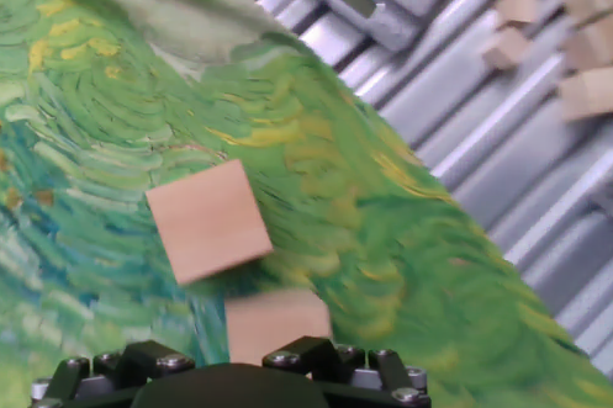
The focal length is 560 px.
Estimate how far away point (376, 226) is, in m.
0.397
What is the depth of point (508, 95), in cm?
41.3
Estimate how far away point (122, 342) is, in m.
0.378
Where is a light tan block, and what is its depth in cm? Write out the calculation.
Position in the image: (507, 47)
Edge pixels: (493, 38), (520, 61)
Size in pixels = sqrt((520 - 493)^2 + (61 - 38)^2) = 35 px
Real size: about 2.5 cm
Distance from the camera = focal length * real size / size in pixels = 560 * 2.5 / 35 = 40.0 cm
